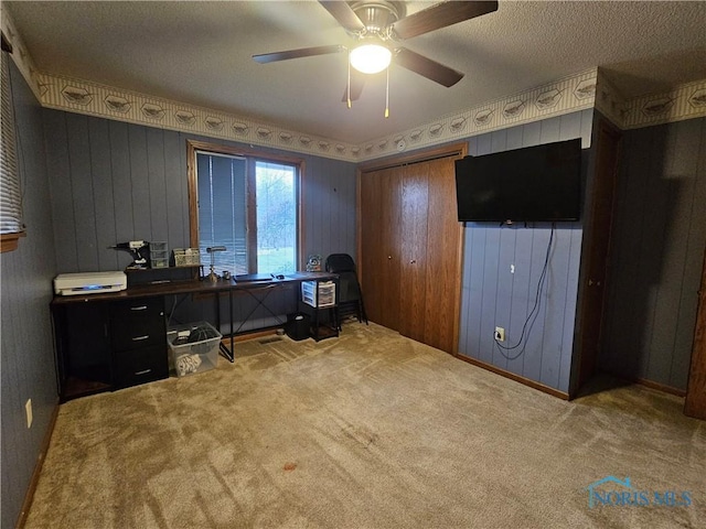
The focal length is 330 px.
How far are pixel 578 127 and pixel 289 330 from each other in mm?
3417

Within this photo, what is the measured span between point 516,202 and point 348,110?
1.81 m

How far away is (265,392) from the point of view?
266cm

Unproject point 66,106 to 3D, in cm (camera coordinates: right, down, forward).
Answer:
(-234, -130, 270)

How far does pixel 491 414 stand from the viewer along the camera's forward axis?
2410 mm

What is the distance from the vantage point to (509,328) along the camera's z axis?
3.03 m

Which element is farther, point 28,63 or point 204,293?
point 204,293

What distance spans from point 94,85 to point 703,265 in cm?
489

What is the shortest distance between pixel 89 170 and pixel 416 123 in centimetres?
319

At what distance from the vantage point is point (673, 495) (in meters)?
1.70

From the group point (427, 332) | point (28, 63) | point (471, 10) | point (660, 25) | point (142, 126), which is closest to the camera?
point (471, 10)

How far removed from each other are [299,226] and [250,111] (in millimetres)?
1424

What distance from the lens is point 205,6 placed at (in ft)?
5.71

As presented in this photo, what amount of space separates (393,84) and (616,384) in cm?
325

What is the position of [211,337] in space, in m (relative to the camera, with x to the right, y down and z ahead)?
(-1.32, 0.68, 3.07)

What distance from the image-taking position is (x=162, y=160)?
3.21 meters

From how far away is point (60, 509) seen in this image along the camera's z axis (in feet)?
5.11

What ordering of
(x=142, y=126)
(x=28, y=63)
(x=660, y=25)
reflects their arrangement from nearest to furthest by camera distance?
(x=660, y=25)
(x=28, y=63)
(x=142, y=126)

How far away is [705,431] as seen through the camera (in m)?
2.23

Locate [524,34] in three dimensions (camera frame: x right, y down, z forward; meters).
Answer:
(1.01, -1.35, 1.94)

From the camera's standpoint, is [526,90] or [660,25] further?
[526,90]

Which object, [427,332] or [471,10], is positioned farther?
[427,332]

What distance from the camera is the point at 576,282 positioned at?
257 cm
